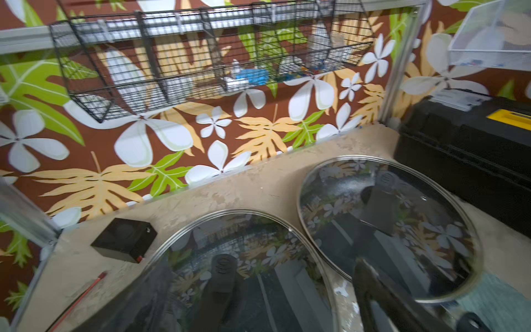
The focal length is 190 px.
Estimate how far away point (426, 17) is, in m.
0.606
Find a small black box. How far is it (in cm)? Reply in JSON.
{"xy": [124, 241], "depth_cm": 40.0}
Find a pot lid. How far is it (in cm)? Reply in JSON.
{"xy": [375, 212], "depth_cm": 25.5}
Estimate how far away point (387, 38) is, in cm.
63.4
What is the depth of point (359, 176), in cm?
48.6
